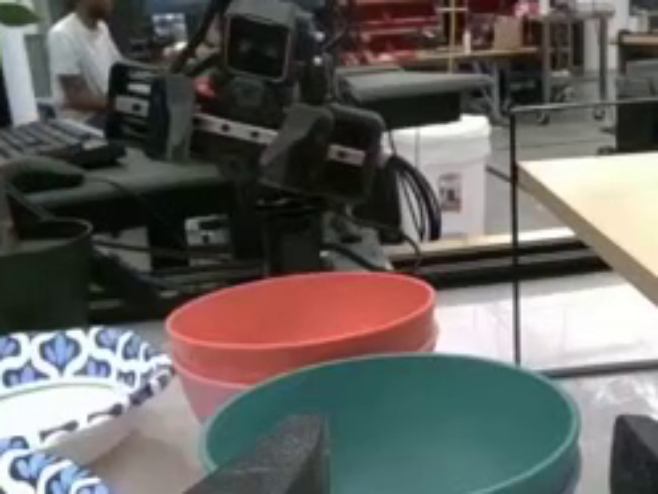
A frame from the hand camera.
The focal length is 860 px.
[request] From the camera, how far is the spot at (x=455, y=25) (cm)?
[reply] 360
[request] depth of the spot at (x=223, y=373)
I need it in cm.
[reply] 43
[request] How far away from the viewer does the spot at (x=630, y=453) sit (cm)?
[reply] 9
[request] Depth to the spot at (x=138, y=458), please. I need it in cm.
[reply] 50
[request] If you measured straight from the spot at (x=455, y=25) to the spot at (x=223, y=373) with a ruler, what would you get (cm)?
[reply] 337
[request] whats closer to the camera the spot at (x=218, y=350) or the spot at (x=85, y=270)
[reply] spot at (x=218, y=350)
